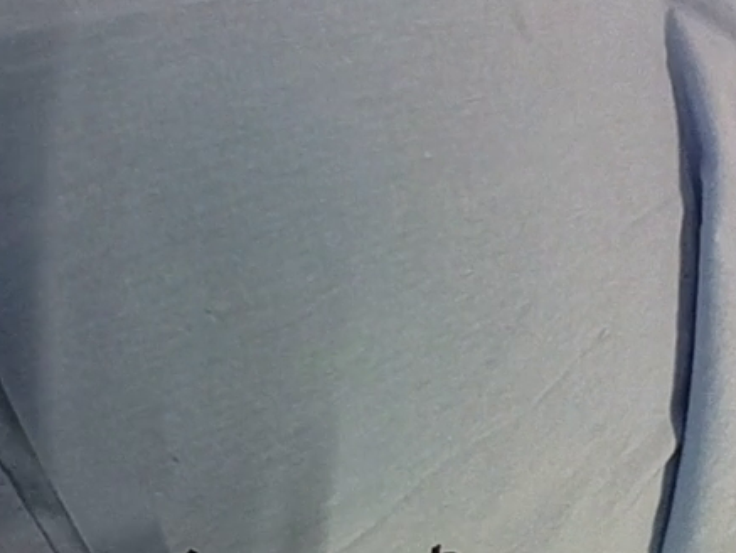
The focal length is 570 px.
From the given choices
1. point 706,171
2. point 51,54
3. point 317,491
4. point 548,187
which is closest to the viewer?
point 51,54

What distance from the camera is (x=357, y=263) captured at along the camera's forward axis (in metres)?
0.128

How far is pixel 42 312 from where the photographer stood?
0.094m

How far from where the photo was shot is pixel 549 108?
0.519ft

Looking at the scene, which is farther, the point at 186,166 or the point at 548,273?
the point at 548,273

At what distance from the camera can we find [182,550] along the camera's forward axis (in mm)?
112

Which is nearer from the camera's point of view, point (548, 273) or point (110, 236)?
point (110, 236)

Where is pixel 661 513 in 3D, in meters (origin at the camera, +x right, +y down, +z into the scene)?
(0.141, 0.110, 0.230)

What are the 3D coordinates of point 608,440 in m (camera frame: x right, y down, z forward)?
(0.090, 0.060, 0.193)

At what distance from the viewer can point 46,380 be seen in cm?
9.5

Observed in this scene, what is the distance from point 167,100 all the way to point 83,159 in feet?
0.066

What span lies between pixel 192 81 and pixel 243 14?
1.9 cm

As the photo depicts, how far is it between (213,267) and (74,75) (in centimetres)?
4.7

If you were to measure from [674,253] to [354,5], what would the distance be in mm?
159

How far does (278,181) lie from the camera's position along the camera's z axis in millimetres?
116

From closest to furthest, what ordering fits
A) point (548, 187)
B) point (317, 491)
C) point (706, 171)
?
point (317, 491) < point (548, 187) < point (706, 171)

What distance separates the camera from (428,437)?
0.145m

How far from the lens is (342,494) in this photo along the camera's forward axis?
0.133 metres

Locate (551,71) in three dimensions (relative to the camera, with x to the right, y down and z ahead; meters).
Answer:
(0.056, -0.061, 0.157)

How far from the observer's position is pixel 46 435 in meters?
0.095

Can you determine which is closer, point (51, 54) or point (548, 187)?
point (51, 54)

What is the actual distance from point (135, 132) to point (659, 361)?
203 mm

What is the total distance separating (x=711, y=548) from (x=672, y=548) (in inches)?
0.96
